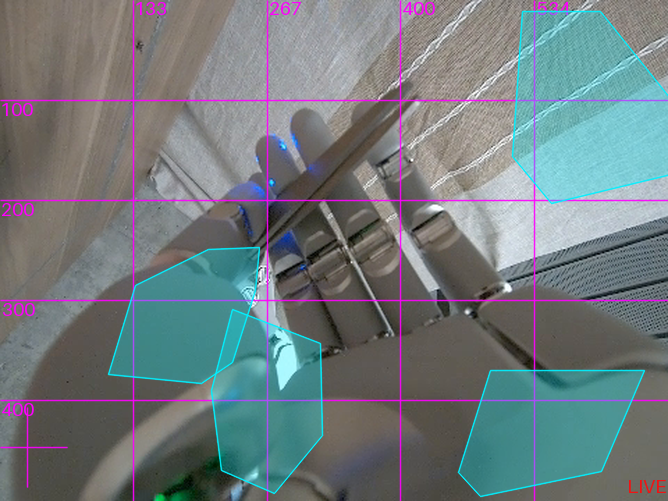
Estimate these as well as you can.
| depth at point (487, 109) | 57 cm |
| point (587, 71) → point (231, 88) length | 64 cm |
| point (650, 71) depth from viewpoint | 48 cm |
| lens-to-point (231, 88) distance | 66 cm |
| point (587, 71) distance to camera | 50 cm |
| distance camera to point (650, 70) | 48 cm |
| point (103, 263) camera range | 78 cm |
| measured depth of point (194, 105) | 71 cm |
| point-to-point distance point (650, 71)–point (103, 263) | 115 cm |
